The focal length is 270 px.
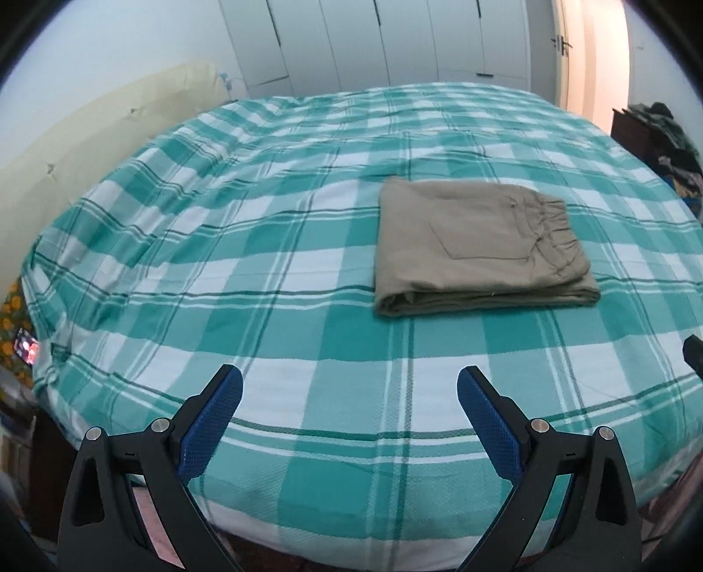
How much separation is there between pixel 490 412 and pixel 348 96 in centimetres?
145.9

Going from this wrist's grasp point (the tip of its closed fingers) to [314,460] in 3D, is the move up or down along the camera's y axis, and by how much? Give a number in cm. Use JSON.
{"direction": "down", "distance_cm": 10.8}

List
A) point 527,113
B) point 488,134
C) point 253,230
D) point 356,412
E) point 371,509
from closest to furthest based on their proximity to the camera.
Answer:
point 371,509 < point 356,412 < point 253,230 < point 488,134 < point 527,113

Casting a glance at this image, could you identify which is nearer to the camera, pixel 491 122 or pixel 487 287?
pixel 487 287

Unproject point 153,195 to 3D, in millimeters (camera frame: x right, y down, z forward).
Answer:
(-517, -253, 550)

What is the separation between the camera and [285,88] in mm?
1743

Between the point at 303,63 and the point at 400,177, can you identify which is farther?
the point at 303,63

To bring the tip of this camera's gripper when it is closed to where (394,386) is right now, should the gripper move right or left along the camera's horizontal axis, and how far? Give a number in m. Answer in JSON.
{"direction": "right", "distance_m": 0.043}

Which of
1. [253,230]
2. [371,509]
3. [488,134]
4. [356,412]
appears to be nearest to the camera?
[371,509]

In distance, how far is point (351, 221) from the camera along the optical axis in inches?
16.53

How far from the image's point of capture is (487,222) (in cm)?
32.3

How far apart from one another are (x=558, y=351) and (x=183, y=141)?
3.268 ft

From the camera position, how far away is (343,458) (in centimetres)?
19.5

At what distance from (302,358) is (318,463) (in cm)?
11.5

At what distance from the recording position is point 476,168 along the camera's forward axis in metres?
0.46

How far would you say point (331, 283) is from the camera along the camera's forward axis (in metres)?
0.35

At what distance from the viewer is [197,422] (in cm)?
6.9

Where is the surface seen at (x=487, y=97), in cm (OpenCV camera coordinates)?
(62.0, -86.7, 86.3)

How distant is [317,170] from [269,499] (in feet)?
1.92

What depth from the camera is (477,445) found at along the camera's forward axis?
6.96 inches

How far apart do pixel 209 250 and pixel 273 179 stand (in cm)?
22.9

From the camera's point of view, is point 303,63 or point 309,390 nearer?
point 309,390

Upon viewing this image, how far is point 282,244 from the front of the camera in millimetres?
417

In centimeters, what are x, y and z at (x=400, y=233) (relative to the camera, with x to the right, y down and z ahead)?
(6.7, -7.3, 33.4)

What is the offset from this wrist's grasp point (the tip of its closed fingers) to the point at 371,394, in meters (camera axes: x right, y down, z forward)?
(0.022, 0.060, 0.107)

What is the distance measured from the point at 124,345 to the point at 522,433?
50.1 cm

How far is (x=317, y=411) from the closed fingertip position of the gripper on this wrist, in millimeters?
132
